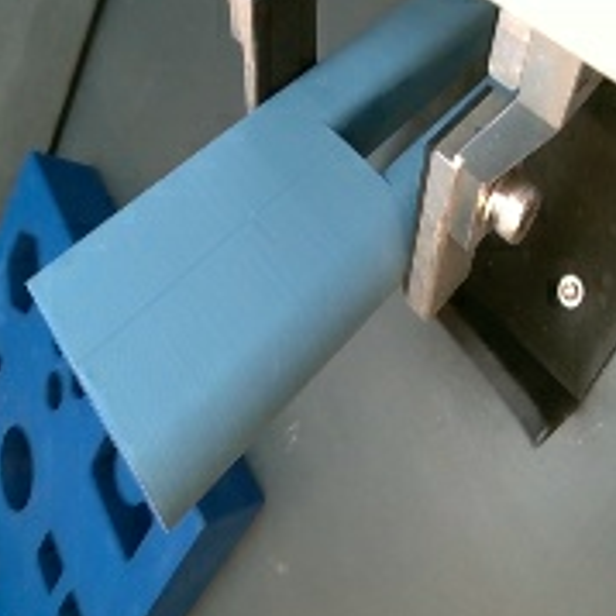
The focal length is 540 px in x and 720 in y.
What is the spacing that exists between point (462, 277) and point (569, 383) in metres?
0.101

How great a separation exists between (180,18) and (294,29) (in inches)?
9.02

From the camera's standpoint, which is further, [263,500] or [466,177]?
[263,500]

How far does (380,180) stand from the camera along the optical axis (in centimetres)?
14.1

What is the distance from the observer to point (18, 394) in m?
0.356

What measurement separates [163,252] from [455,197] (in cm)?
6.7

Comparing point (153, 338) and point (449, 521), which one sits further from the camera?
point (449, 521)

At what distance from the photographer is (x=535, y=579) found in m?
0.225

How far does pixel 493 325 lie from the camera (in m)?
0.217

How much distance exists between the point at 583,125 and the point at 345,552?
18.5cm

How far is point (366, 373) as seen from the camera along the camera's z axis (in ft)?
0.892

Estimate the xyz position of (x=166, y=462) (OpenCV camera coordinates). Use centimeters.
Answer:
(-2.8, 2.3, 10.8)

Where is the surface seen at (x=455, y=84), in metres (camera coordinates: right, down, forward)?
(0.067, -0.076, 0.243)

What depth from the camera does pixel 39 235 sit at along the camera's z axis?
0.347m

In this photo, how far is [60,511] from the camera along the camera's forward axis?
12.92 inches

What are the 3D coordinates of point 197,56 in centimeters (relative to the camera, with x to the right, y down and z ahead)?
(-7.0, -12.0, 34.3)

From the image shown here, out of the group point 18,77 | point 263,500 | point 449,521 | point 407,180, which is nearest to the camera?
point 407,180

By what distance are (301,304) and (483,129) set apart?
0.161 ft

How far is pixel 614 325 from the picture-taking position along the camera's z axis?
20.6 cm

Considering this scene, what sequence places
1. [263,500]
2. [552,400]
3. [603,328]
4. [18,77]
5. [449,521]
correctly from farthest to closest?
[18,77]
[263,500]
[449,521]
[603,328]
[552,400]

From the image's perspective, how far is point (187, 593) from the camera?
0.310m

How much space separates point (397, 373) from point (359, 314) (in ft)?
0.431
